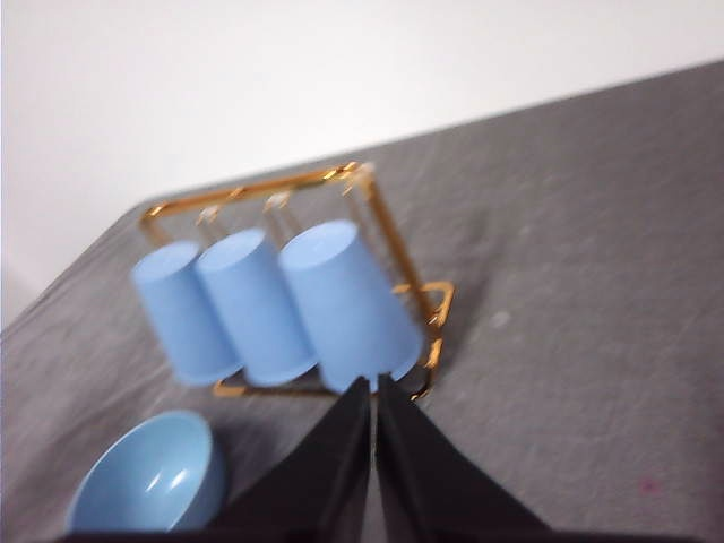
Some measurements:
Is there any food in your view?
No, I don't see any.

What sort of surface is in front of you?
A plain dark grey surface.

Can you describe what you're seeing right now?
I see three light blue cups upside down on a gold wire rack, with another blue cup or bowl lying nearby and my dark gripper at the bottom of the view.

Which one is more distant from the lens: the bowl at 148,476 or the cups at 345,299?
bowl

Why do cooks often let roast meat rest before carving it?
Resting helps the meat hold on to its juices when it's cut.

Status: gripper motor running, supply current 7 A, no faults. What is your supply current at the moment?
My supply current is 7 A.

